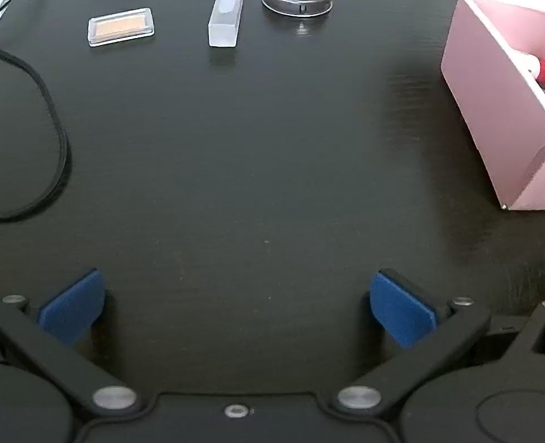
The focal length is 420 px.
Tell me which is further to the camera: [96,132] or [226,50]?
[226,50]

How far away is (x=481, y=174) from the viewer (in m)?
0.200

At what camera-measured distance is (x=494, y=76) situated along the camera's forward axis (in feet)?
0.595

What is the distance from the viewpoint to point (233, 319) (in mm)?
151

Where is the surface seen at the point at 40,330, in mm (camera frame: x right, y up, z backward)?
(-47, -24, -75)

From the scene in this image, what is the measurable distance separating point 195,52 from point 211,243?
0.140m

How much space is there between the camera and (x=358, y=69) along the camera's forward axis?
244 millimetres

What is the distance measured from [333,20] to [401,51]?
0.185ft

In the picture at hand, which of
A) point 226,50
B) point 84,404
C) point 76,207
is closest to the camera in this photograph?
point 84,404

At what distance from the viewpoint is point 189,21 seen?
0.268 m

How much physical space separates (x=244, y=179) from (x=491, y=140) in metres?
0.128

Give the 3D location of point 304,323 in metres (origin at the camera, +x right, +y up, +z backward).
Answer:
(0.012, -0.038, -0.152)

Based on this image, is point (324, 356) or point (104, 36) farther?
point (104, 36)

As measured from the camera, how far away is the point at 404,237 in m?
0.176

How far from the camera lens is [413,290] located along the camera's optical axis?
0.118 meters

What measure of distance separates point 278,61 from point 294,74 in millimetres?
17

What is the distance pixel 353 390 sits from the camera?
66 millimetres

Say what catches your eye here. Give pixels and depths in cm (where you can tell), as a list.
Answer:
- clear tube (226,8)
- small flat case (122,26): 25.5 cm
- dark desk (236,158): 19.6 cm
